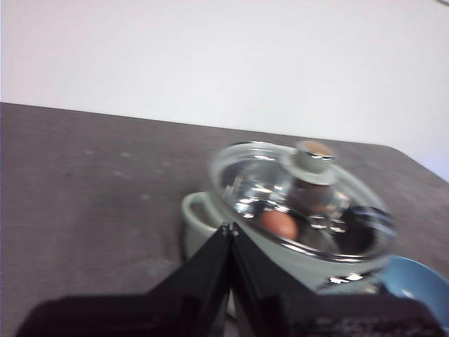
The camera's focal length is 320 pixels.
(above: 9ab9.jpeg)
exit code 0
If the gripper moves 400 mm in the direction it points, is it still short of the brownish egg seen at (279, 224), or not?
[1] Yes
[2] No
[2]
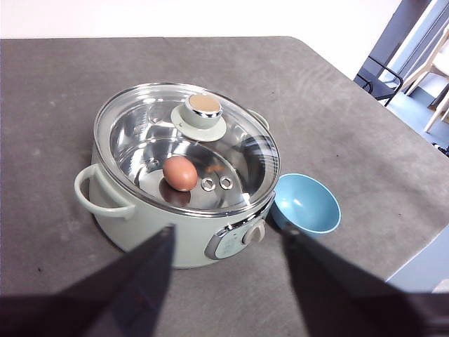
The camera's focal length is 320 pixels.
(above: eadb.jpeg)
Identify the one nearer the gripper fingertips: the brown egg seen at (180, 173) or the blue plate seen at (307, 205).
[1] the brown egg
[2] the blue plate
[1]
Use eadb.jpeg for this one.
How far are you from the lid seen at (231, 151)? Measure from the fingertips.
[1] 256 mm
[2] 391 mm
[2]
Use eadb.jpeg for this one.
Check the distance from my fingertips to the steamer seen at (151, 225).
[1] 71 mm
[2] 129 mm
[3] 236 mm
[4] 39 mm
[3]
